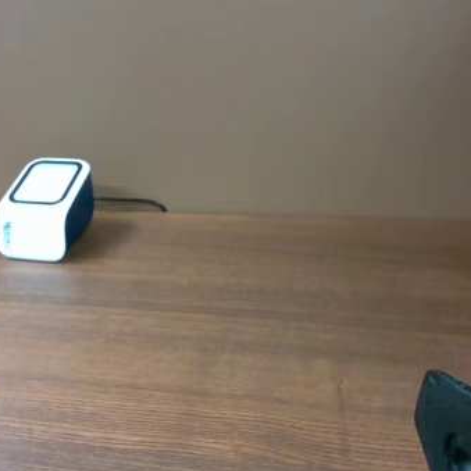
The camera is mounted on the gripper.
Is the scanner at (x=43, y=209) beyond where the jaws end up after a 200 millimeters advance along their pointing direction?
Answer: Yep
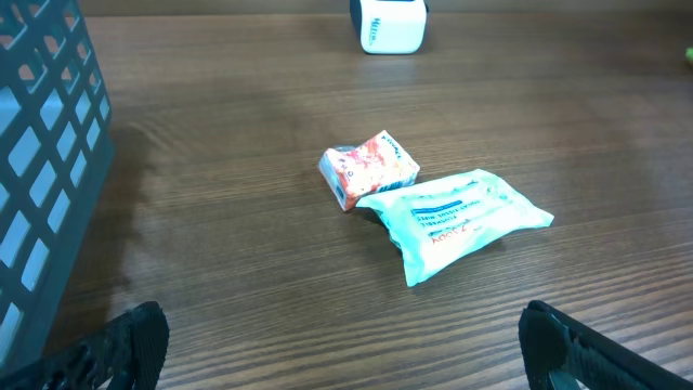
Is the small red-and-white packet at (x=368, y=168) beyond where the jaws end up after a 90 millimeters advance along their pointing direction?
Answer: Yep
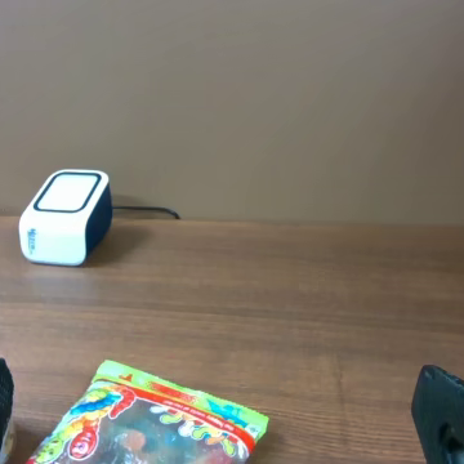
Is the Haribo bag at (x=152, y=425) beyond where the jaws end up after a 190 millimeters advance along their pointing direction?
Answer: Nope
